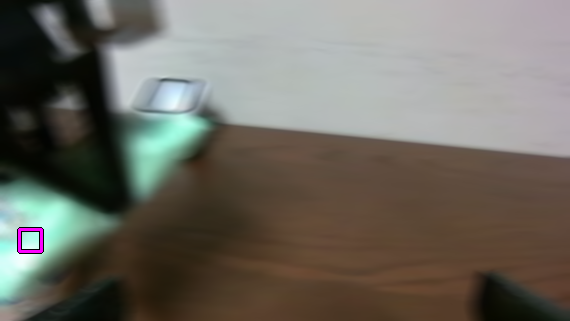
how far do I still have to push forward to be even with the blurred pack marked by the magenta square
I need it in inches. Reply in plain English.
Approx. 2.5in.
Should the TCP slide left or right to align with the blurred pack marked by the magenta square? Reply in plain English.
Left!
